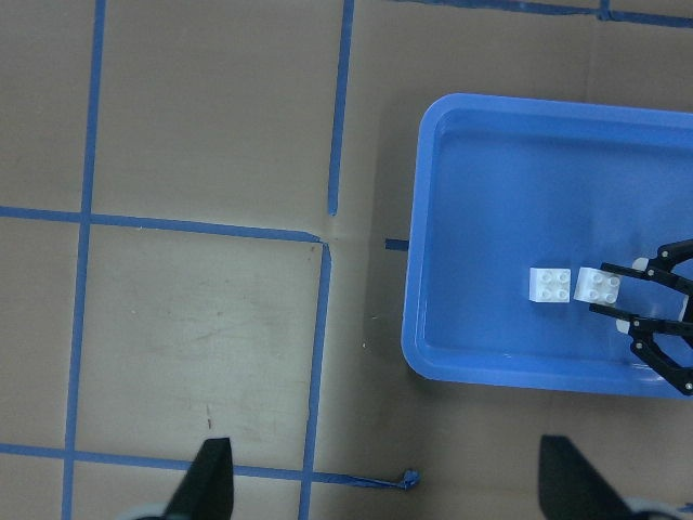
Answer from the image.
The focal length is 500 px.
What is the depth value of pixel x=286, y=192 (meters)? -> That's 0.496 meters.
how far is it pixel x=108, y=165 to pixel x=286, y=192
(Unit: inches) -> About 7.0 inches, straight-line.
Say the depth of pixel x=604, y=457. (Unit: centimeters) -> Looks like 50.3 centimeters.
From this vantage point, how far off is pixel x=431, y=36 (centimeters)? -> Roughly 48.8 centimeters.
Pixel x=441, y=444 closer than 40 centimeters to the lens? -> Nope.
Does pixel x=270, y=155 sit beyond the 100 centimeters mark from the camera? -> Nope.
